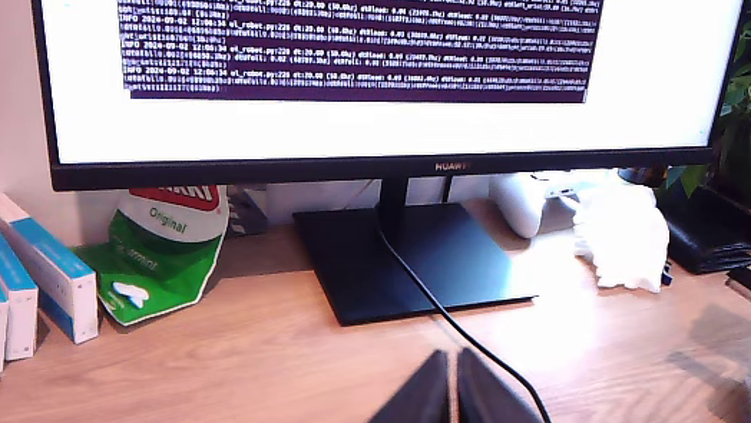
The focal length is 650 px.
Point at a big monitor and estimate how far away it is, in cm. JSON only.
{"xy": [393, 29], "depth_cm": 44.9}
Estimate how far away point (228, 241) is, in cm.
60.4
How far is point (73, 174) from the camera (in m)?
0.407
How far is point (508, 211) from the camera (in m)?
0.695
